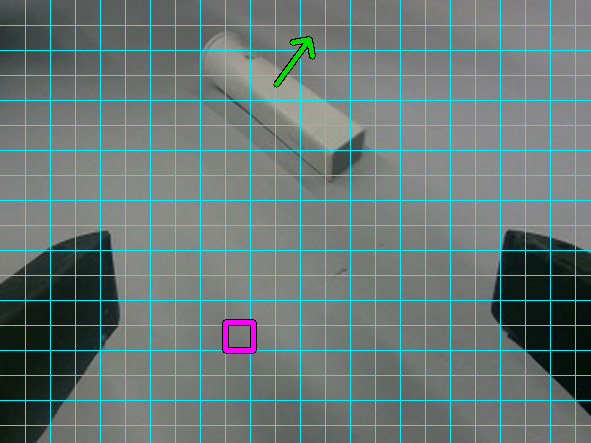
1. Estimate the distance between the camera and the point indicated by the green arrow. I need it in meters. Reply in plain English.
Roughly 0.225m from the viewpoint.
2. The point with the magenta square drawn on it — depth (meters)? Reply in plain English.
The camera is 0.138m from the point with the magenta square drawn on it.
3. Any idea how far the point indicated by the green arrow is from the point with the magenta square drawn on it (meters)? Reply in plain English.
Somewhere around 0.169m.
